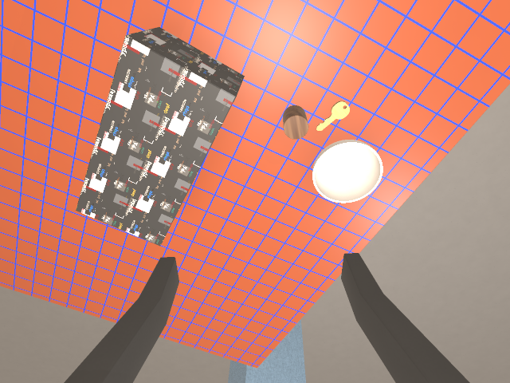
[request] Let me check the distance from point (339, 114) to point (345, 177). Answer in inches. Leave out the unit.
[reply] 3.2
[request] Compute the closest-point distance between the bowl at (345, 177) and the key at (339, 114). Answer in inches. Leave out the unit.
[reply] 0.8
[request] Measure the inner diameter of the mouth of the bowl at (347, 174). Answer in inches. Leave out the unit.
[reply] 3.0
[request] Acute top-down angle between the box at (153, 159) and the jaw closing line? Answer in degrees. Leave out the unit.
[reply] 60
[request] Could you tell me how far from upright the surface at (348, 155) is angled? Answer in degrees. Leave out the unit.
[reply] 90
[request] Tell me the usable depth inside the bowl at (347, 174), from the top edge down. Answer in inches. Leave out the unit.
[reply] 0.9
